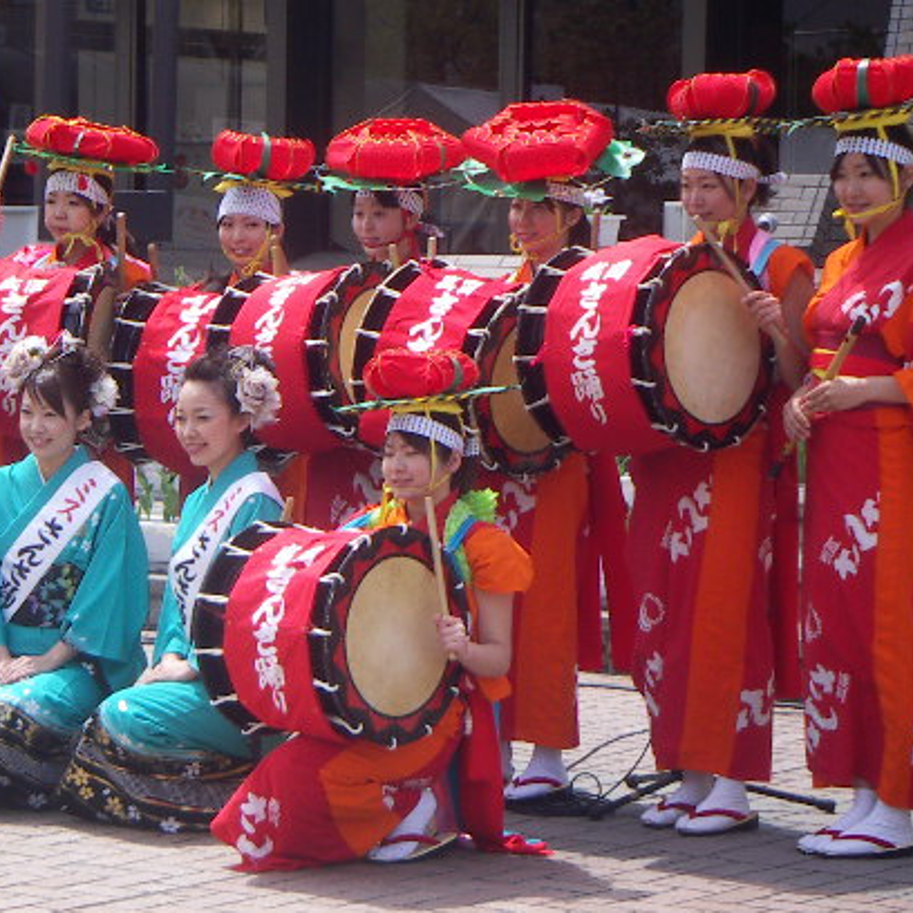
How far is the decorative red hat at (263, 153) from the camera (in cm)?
1160.0
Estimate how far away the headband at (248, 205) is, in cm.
1170.0
